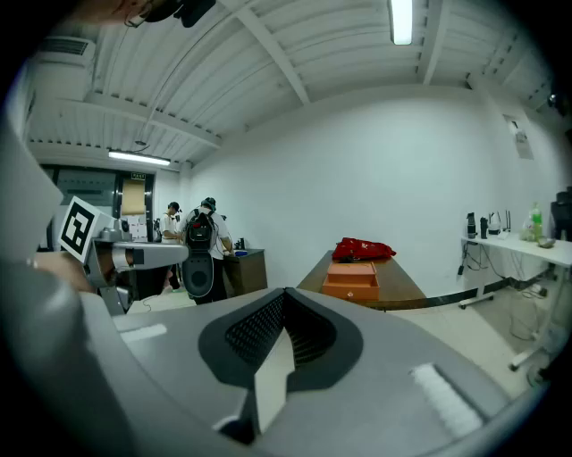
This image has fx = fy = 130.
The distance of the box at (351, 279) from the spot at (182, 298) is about 2.4 m.
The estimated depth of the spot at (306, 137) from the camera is 1.5 m.
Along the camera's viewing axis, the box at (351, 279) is 0.6 m out.
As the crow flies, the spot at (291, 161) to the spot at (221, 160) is 1.5 m.
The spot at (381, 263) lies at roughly 0.8 m from the camera.
